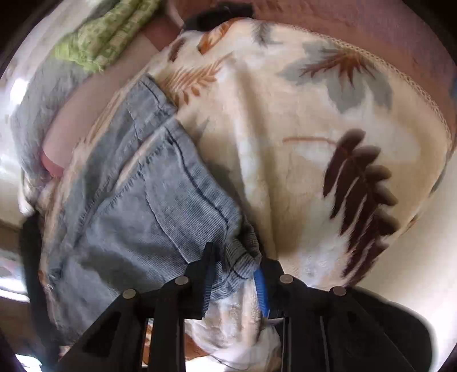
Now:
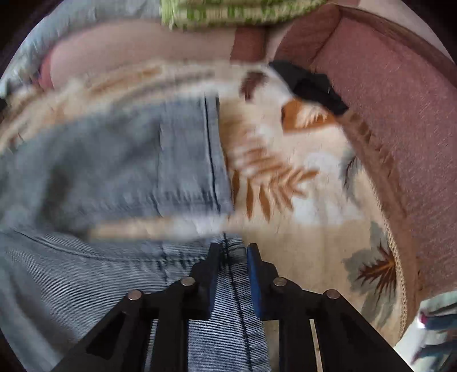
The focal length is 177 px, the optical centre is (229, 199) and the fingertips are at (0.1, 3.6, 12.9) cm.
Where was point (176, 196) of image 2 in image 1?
[144, 126]
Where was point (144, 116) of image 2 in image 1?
[121, 118]
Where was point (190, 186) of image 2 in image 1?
[149, 117]
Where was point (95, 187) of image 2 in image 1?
[110, 162]
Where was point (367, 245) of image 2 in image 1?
[302, 55]
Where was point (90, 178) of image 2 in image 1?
[107, 162]
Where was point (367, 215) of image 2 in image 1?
[294, 42]
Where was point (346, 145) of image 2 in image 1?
[254, 23]
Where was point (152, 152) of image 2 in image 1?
[130, 125]
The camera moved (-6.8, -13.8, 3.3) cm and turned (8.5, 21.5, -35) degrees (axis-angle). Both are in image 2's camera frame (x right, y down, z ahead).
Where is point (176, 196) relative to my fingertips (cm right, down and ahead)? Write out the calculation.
Same point in image 1: (144, 126)
Lens distortion: too large to triangulate
Depth ≈ 14.3 cm
Right of the camera = (x - centre x) * depth / focal length = (176 - 229) * 14.3 / 177 = -4.3 cm
Down from the camera = (y - centre y) * depth / focal length = (196 - 199) * 14.3 / 177 = -0.2 cm
Offset = (right, down, depth) - fingertips = (-4.3, -0.2, 14.3) - (0.1, 3.6, 12.9) = (-4.4, -3.8, 1.4) cm
Would closing now pinch that exact spot? no
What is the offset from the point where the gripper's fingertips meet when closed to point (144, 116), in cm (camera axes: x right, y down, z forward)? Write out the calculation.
Same point in image 1: (121, 118)
Lens distortion: too large to triangulate
Depth ≈ 18.2 cm
Right of the camera ≈ -10.6 cm
Down from the camera ≈ -10.2 cm
Offset = (right, down, depth) - fingertips = (-10.6, -10.2, 18.2) - (0.1, 3.6, 12.9) = (-10.7, -13.8, 5.3) cm
Would closing now pinch that exact spot? no
